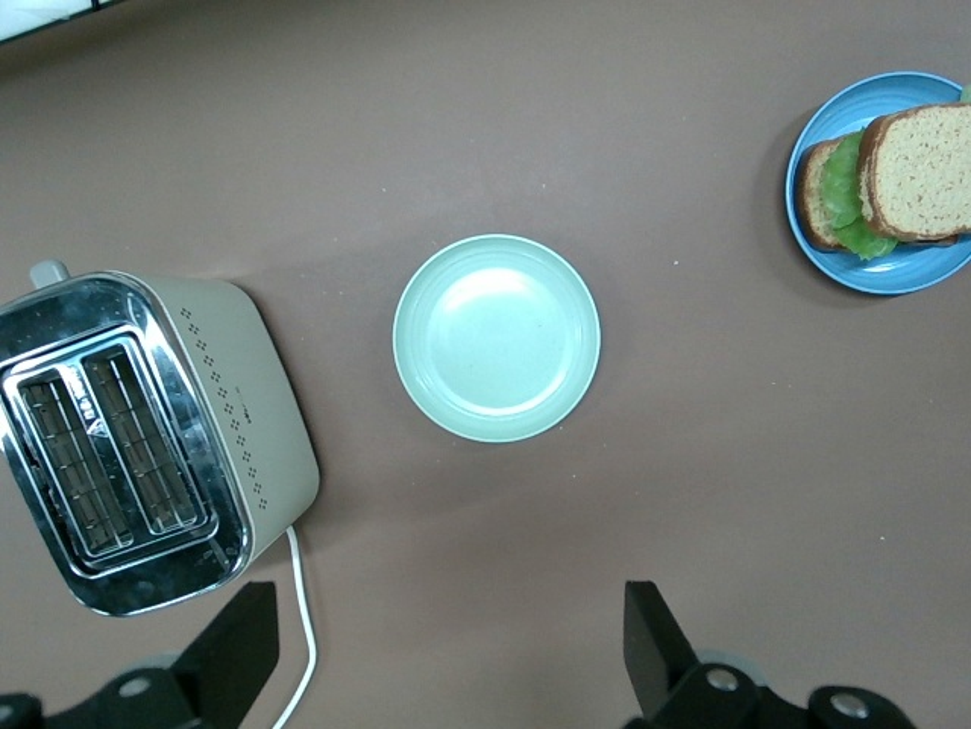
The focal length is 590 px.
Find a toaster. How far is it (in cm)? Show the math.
Location: (157, 444)
Endpoints: (89, 273), (214, 588)
Apparent size = √((214 − 89)² + (588 − 273)²) = 339 px
Real size ≈ 24.3 cm
Distance from the camera = focal length × real size / apparent size = 590 × 24.3 / 339 = 42.3 cm
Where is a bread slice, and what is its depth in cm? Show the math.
Location: (915, 151)
Endpoints: (914, 108), (914, 240)
Apparent size = 240 − 108 = 132 px
Real size ≈ 10.7 cm
Distance from the camera = focal length × real size / apparent size = 590 × 10.7 / 132 = 47.8 cm
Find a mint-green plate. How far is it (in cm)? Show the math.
Location: (496, 325)
Endpoints: (393, 337), (600, 337)
Apparent size = 600 − 393 = 207 px
Real size ≈ 19.8 cm
Distance from the camera = focal length × real size / apparent size = 590 × 19.8 / 207 = 56.4 cm
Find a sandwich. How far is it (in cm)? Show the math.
Location: (885, 186)
Endpoints: (876, 119), (899, 244)
Apparent size = √((899 − 876)² + (244 − 119)²) = 127 px
Real size ≈ 10.7 cm
Distance from the camera = focal length × real size / apparent size = 590 × 10.7 / 127 = 49.7 cm
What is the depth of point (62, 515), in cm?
42.7
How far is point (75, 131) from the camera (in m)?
0.577
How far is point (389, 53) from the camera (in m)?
0.560
